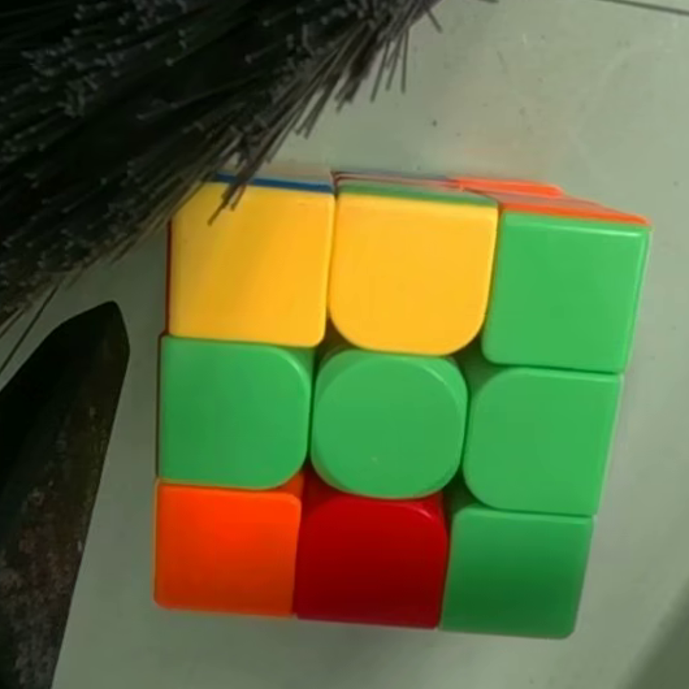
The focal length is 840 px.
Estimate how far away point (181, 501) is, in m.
0.102
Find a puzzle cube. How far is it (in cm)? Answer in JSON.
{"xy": [372, 540], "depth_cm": 10.5}
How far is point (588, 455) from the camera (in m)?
0.103
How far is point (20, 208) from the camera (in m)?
0.075
